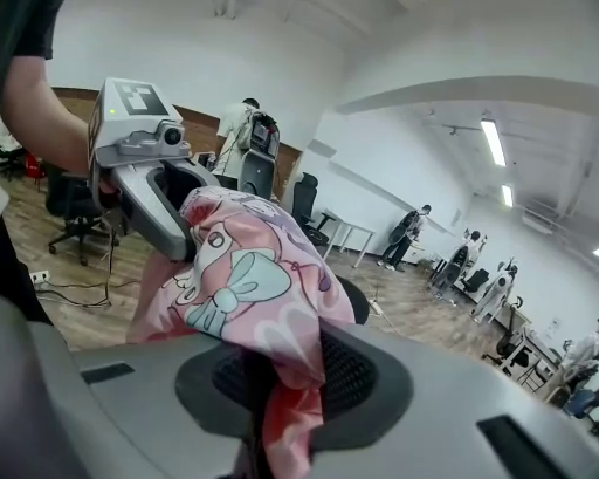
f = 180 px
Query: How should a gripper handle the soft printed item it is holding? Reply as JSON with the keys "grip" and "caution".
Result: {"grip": "pinch a fold gently but firmly", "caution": "move slowly so it does not snag or slip"}
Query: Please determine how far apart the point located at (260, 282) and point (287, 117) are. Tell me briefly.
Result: It's about 2.52 m.
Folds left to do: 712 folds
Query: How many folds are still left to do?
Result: There are 712 folds left to do.
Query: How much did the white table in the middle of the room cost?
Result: The photo can't show what the table cost, so I can't tell.
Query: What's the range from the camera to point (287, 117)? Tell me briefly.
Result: It's 2.02 m away.
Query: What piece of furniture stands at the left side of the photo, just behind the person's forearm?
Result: A black office chair
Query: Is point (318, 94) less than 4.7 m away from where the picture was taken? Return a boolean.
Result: True
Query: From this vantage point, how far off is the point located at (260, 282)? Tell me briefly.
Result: I'd say 0.10 m.
